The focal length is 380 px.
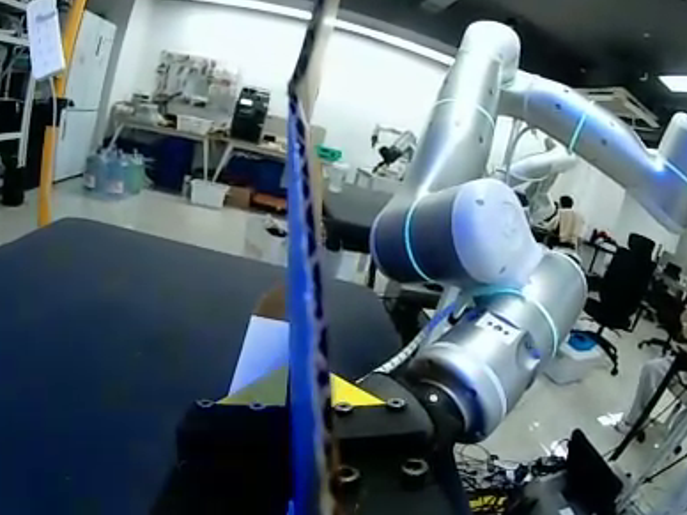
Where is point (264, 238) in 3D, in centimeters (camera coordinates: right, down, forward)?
(-52.3, -12.9, 244.8)

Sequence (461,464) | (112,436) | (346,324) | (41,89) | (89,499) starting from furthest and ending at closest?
(41,89) → (461,464) → (346,324) → (112,436) → (89,499)

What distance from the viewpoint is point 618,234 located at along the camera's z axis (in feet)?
17.231

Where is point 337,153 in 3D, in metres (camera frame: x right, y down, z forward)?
(-0.065, -1.291, 4.508)

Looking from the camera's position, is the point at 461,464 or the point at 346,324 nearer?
the point at 346,324

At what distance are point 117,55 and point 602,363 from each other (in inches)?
240.04

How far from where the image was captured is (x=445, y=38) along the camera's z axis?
4101mm

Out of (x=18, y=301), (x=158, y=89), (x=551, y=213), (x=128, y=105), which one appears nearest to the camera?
(x=18, y=301)

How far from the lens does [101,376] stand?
0.302 m

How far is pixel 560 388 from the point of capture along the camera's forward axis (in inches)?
82.45

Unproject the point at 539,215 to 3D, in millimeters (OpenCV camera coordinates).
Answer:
(982, -195, 1681)

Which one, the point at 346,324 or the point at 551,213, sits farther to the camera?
the point at 551,213

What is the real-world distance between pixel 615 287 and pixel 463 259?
331.2cm

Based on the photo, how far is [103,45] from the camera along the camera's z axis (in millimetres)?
3176

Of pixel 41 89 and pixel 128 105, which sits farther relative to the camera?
pixel 128 105

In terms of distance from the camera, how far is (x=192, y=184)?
378.9cm

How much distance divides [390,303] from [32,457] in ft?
7.049

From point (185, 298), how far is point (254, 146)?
3905 millimetres

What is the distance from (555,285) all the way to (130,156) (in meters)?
4.017

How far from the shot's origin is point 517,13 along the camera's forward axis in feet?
11.914

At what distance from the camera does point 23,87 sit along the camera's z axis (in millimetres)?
2284

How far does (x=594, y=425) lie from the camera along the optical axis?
5.694 ft

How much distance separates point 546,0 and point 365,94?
2.684 metres
